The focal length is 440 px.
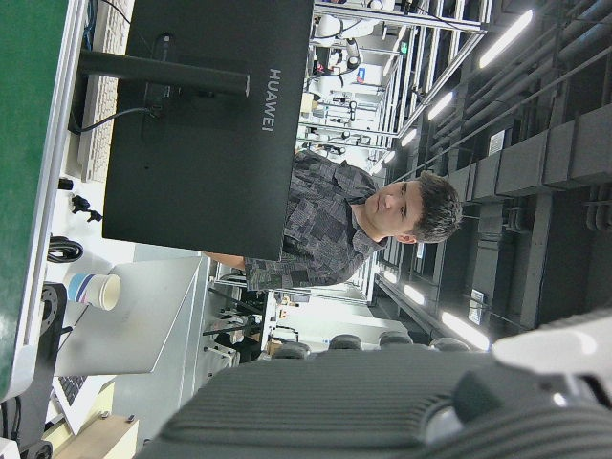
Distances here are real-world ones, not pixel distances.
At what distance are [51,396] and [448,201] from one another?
3.002 feet

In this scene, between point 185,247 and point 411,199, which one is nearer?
point 185,247

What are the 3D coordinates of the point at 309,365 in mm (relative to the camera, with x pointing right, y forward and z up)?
(0, 100, -30)

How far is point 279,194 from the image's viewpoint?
0.756 metres

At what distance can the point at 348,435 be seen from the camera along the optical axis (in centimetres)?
7.6

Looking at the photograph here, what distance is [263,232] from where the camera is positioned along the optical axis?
2.498 feet

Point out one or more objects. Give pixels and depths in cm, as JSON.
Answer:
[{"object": "person", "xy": [363, 221], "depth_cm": 112.0}]

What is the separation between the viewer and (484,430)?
0.068 m

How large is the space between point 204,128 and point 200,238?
189 mm

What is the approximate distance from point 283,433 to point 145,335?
0.840 metres

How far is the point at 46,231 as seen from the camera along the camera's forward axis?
1.047 ft

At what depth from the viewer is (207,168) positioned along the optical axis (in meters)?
0.762

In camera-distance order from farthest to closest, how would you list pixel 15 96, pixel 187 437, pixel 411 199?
pixel 411 199
pixel 15 96
pixel 187 437

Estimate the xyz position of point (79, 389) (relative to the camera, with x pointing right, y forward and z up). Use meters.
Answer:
(-0.466, 0.905, -0.321)

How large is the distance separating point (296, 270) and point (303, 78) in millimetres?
504

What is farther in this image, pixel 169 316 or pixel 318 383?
pixel 169 316

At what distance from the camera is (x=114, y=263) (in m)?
0.963

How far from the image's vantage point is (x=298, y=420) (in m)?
0.081
